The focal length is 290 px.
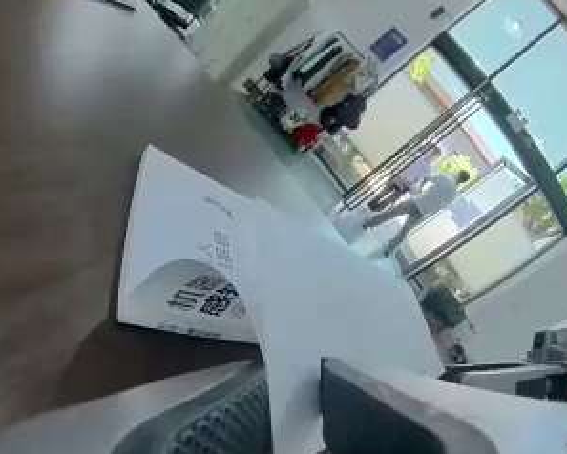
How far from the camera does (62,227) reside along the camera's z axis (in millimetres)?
171

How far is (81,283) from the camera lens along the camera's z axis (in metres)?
0.162

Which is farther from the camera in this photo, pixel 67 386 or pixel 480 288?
pixel 480 288

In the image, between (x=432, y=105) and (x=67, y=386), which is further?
(x=432, y=105)

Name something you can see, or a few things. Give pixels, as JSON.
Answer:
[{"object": "sheet", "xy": [314, 292]}]

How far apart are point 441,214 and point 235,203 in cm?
443.7

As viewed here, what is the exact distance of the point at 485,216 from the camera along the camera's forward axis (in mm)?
3815

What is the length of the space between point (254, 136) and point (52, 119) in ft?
1.300

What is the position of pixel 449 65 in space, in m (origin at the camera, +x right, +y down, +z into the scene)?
(2.383, -2.323, 3.456)

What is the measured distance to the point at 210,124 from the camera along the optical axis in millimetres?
443

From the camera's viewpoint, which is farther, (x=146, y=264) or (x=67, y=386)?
(x=146, y=264)

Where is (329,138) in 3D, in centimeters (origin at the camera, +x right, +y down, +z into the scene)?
(66.7, -129.9, 405.4)

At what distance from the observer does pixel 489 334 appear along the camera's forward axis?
3.666 m

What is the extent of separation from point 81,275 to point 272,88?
4.138 meters

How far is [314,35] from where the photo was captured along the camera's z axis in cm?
364.7

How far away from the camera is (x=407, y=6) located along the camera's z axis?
10.603 feet

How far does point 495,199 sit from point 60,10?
491.5cm

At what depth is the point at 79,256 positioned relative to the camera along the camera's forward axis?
0.171 metres
